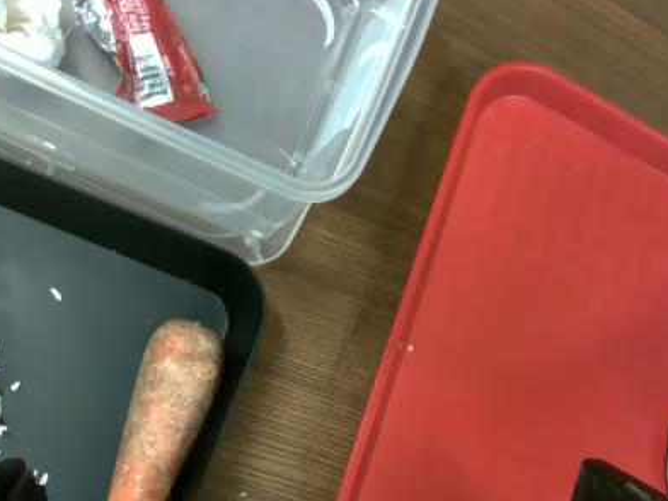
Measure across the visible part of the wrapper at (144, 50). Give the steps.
Physical span ~ 3.7 cm
Edge pixels: (117, 64), (181, 32)
Apparent span = sqrt((181 - 117)**2 + (64 - 32)**2) = 72 px
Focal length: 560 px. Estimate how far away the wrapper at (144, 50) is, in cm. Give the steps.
Distance from the camera = focal length * physical span / apparent span = 560 * 3.7 / 72 = 28.8 cm
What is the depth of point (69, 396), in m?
0.247
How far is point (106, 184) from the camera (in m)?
0.265
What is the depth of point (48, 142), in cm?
24.9
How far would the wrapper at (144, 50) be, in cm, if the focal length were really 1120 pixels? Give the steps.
Distance from the camera = focal length * physical span / apparent span = 1120 * 3.7 / 72 = 57.6 cm
